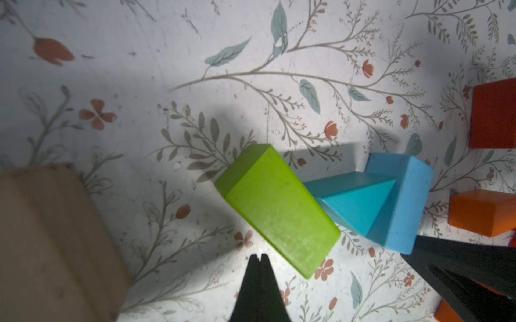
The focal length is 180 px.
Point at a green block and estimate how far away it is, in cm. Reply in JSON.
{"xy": [258, 185], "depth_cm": 7.6}
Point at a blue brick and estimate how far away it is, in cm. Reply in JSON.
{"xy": [350, 195], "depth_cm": 9.6}
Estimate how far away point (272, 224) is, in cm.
7.9
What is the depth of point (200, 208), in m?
0.094
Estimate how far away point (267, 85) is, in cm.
10.3
